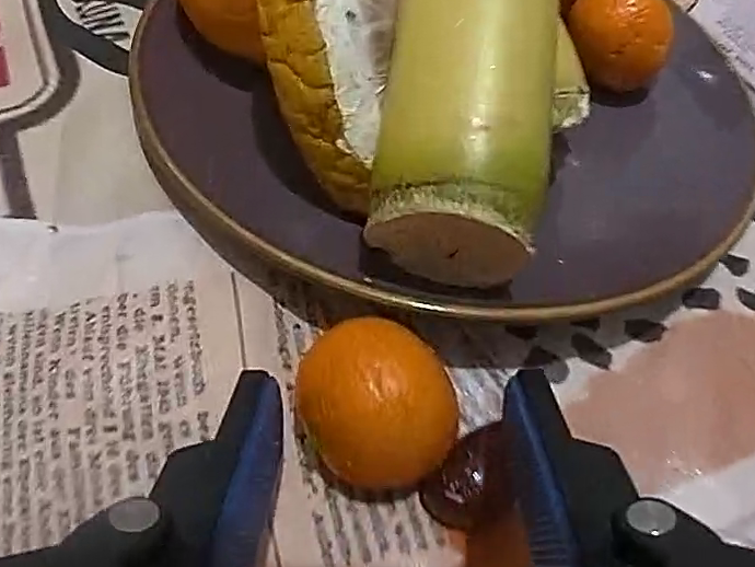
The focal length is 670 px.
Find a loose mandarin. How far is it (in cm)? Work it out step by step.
Position in the image: (380, 417)
Edge pixels: (304, 436), (450, 378)
Size in pixels = √((450 − 304)² + (436 − 378)²) = 157 px
True size ≈ 2.9 cm
Distance from the camera = focal length × true size ÷ size in pixels = 670 × 2.9 ÷ 157 = 12.4 cm
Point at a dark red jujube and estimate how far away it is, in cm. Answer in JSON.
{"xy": [464, 485], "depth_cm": 12.6}
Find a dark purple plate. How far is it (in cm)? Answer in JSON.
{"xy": [659, 193], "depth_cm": 18.0}
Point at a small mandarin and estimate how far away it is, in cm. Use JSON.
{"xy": [620, 31], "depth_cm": 19.5}
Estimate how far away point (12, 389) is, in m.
0.123
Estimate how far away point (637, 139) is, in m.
0.199
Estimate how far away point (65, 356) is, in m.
0.130
